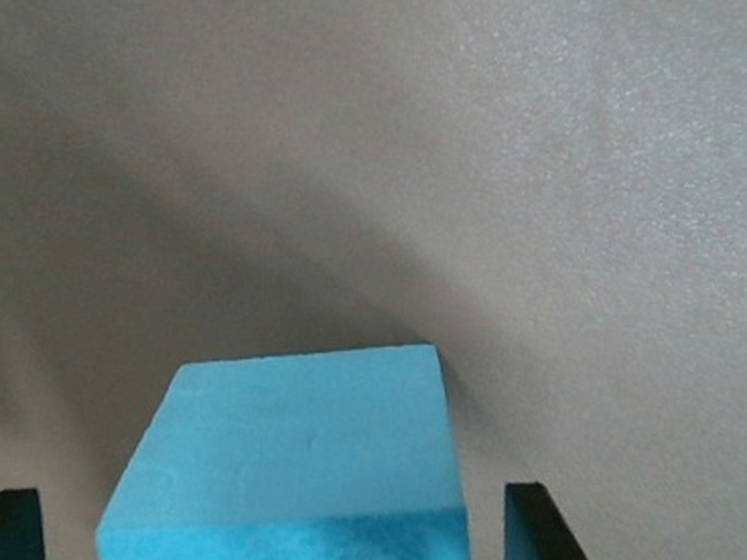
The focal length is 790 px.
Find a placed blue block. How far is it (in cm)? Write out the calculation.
Pixel: (285, 530)
Edge pixels: (100, 547), (462, 517)
Apparent size = √((462 − 100)² + (547 − 517)²) = 363 px
Physical size ≈ 5.6 cm
Distance = focal length × physical size / apparent size = 790 × 5.6 / 363 = 12.2 cm
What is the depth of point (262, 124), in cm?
16.7
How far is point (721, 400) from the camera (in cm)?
17.7
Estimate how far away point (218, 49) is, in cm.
16.3
